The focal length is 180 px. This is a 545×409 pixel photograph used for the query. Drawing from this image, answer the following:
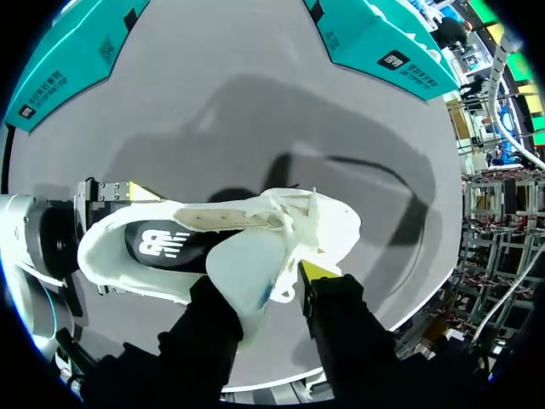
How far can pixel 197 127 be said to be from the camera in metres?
0.198

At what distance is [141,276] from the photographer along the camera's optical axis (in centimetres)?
12.5

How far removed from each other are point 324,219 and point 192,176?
15.7 cm

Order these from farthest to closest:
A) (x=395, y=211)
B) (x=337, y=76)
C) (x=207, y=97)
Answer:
(x=395, y=211), (x=337, y=76), (x=207, y=97)

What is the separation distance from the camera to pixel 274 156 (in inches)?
8.81

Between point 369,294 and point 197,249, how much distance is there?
0.999 feet

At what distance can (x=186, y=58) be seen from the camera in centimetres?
18.8

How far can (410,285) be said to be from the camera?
312mm

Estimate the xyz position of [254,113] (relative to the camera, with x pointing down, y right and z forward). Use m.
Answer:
(-0.108, -0.029, 0.217)

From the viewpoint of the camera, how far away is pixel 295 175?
231mm

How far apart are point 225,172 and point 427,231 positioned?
46.4cm

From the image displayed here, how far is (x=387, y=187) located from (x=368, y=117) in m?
0.129

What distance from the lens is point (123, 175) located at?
0.172 m

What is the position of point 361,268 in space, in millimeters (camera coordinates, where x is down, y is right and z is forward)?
(121, 142, 262)

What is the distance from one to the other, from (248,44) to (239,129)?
16.0 cm

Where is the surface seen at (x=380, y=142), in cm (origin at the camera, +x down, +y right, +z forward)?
(-9.6, 18.4, 27.3)

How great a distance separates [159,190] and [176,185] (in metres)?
0.024

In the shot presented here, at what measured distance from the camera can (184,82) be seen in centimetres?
19.0

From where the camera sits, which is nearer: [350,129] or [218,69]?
[218,69]

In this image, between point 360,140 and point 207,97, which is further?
point 360,140

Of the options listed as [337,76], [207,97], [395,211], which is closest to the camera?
[207,97]

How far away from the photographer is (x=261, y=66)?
0.218 meters

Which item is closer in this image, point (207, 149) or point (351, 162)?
point (207, 149)
